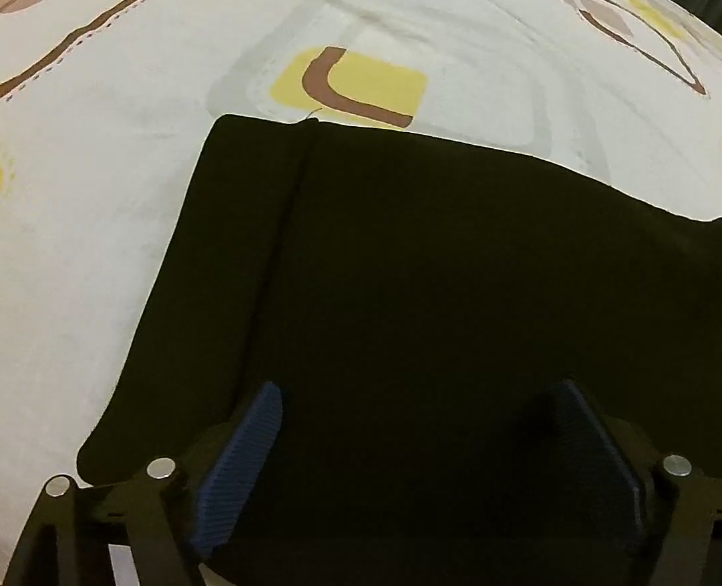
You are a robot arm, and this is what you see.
In terms of distance from the camera, by what margin does pixel <121, 46> exceed pixel <533, 380>?
A: 3.5in B: 7.6in
A: 3.5in
In terms of distance from the camera, by what margin does pixel <429, 5> exceed pixel <282, 180>?
A: 3.3in B: 6.1in
B: 6.1in
In terms of distance from the camera, by what margin does pixel <230, 107> exceed pixel <449, 284>?
A: 5.5in B: 2.3in C: 3.5in
B: 2.3in
